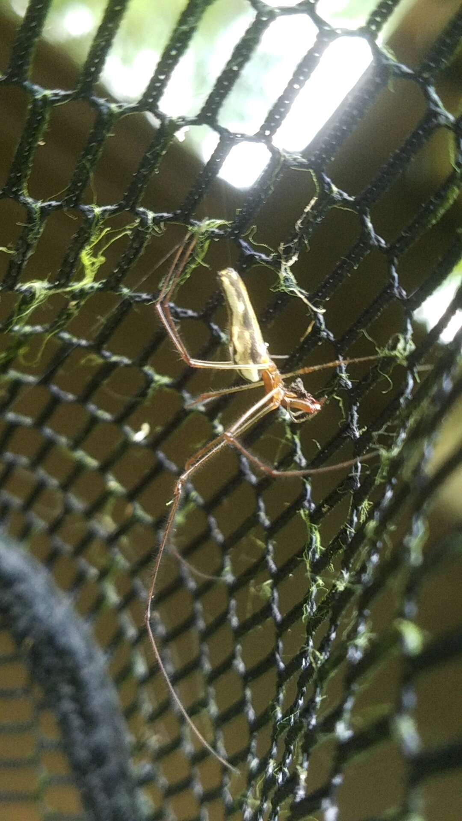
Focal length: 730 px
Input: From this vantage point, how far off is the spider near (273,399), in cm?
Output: The camera sees the spider near (273,399) at a depth of 5.8 cm.
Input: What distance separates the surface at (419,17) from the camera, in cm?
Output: Looking through the camera, the surface at (419,17) is about 4.8 cm away.
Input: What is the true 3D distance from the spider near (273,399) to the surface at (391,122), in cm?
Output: A straight line from the spider near (273,399) to the surface at (391,122) would be 2.2 cm long.
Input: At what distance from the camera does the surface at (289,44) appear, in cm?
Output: Measured from the camera, the surface at (289,44) is 5.5 cm away.
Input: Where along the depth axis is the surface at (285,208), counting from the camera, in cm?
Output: From the viewpoint of this photo, the surface at (285,208) is 5.4 cm away.
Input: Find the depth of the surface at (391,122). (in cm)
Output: From where the picture was taken, the surface at (391,122) is about 5.1 cm away.
